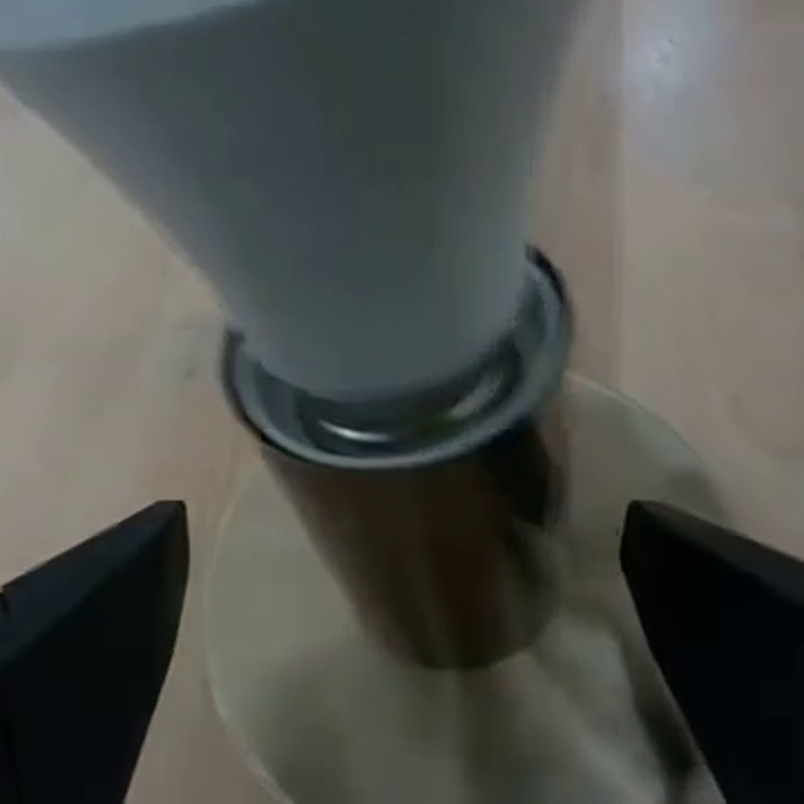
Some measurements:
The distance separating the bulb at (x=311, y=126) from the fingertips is 2.9 in.
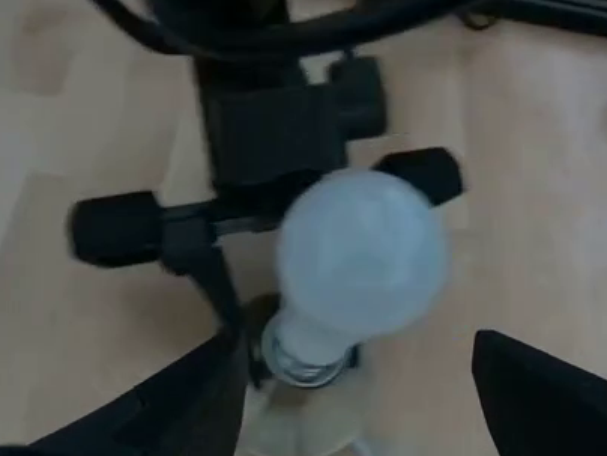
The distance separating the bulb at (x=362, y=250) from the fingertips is 2.3 in.
